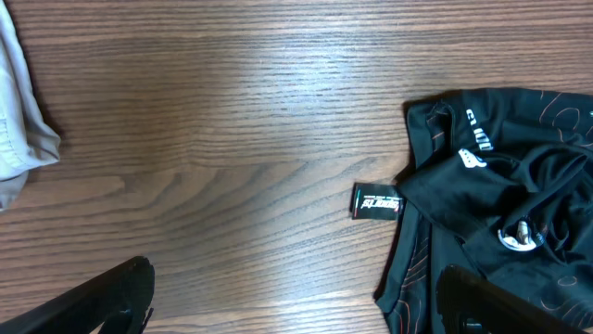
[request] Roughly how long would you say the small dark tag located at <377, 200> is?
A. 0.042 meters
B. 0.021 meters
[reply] A
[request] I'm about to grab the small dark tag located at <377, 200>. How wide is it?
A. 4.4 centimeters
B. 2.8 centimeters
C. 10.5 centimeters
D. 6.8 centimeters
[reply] B
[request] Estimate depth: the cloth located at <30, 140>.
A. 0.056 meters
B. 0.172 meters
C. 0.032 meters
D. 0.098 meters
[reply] B
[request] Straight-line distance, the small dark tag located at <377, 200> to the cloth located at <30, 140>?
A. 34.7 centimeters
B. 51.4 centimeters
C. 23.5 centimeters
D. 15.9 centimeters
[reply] C
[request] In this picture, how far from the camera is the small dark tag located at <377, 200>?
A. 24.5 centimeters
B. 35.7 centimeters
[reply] A
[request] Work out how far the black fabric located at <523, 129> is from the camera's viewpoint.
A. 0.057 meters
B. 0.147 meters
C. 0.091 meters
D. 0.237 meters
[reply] D
